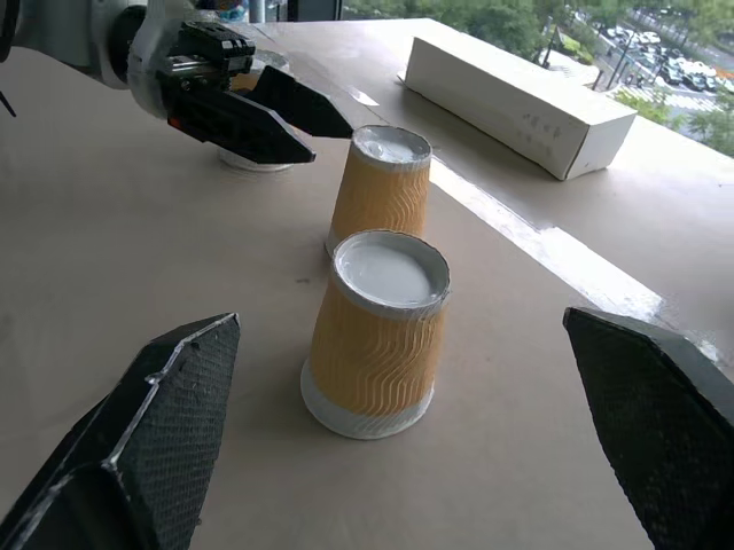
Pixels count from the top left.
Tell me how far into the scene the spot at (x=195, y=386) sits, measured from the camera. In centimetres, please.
Approx. 7.8 cm
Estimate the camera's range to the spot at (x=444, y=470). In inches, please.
Approx. 8.7 in
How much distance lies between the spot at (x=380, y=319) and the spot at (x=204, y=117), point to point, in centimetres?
Approx. 16.6 cm
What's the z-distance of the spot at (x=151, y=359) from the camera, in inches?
Approx. 2.8 in
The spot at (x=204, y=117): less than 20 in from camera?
Yep
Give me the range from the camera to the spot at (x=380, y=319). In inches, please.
Approx. 7.5 in
